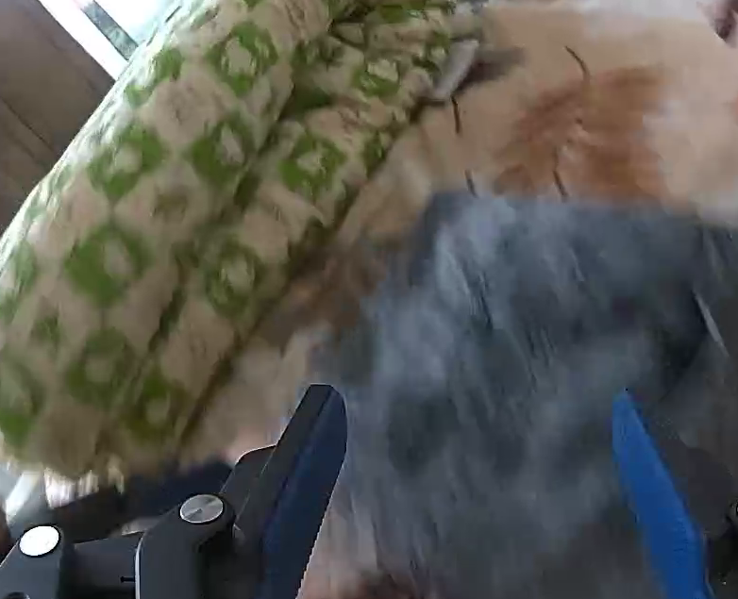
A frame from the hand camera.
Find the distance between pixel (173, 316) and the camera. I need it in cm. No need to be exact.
About 34 centimeters.
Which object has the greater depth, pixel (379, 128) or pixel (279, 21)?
pixel (379, 128)
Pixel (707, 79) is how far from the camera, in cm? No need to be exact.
About 29 centimeters.
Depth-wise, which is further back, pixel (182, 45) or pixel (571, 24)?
Pixel (571, 24) is more distant.
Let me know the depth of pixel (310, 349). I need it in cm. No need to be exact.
Roughly 34 centimeters from the viewpoint.
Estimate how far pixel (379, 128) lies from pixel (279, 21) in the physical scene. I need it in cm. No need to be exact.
Estimated: 11 centimeters.
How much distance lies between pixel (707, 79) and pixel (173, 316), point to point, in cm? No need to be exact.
My estimate is 36 centimeters.
